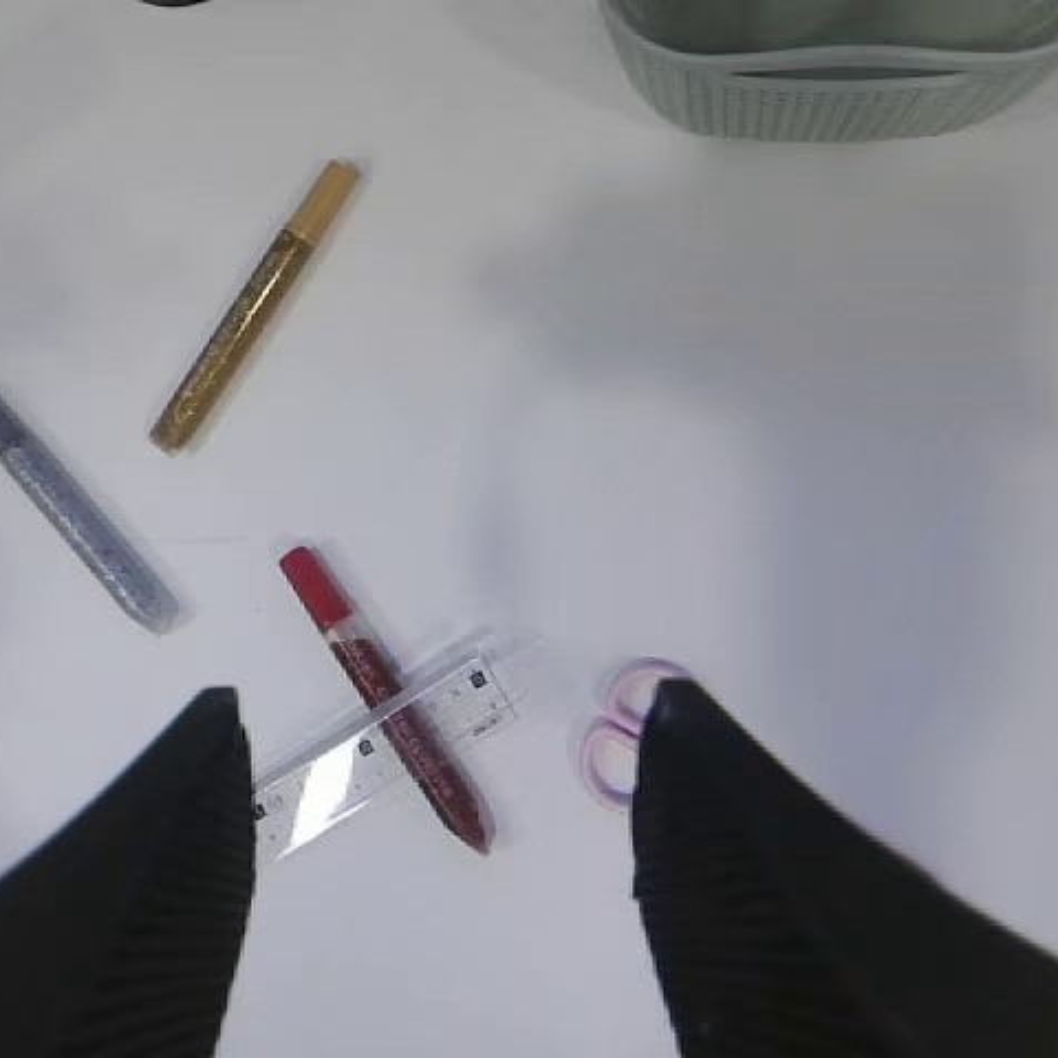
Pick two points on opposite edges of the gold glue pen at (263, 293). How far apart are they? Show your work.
Real span ≈ 13.2 cm
Opposite edges: (162, 449), (349, 163)
Apparent span = √((349 - 162)² + (449 - 163)²) = 342 px
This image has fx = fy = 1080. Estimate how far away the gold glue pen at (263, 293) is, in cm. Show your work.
Distance = focal length · real span / apparent span = 1080 · 13.2 / 342 = 41.7 cm
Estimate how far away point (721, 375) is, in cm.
38.7
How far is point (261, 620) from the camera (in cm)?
41.8
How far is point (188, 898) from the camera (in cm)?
9.3
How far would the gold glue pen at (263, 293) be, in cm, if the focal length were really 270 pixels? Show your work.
Distance = focal length · real span / apparent span = 270 · 13.2 / 342 = 10.4 cm
